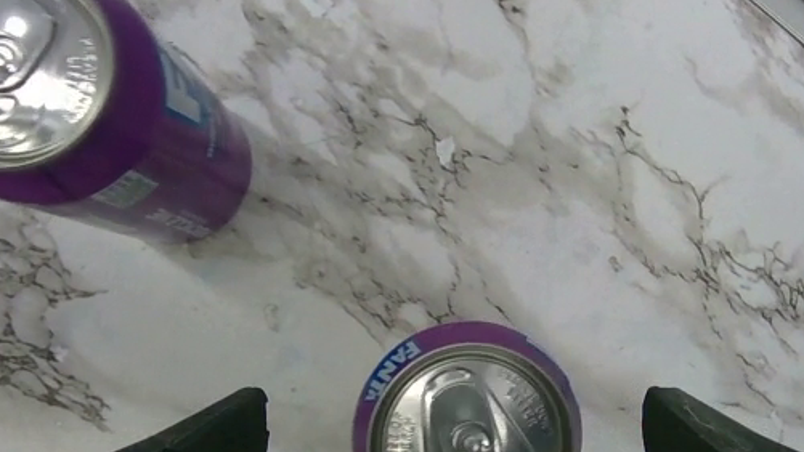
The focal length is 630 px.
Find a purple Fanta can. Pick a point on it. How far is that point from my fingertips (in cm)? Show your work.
Where the fingertips would meet: at (455, 398), depth ~ 14.9 cm
Purple Fanta can: at (98, 129), depth ~ 15.6 cm
Forward = object depth - fingertip depth = 15.6 - 14.9 = 0.7 cm
Right of the fingertips ~ -9.0 cm
Down from the fingertips ~ -6.6 cm
Straight-line distance = sqrt(forward**2 + right**2 + down**2) = sqrt(0.7**2 + (-9.0)**2 + (-6.6)**2) = 11.2 cm
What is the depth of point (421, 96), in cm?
27.6
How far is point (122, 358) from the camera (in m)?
0.263
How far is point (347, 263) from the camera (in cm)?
27.3
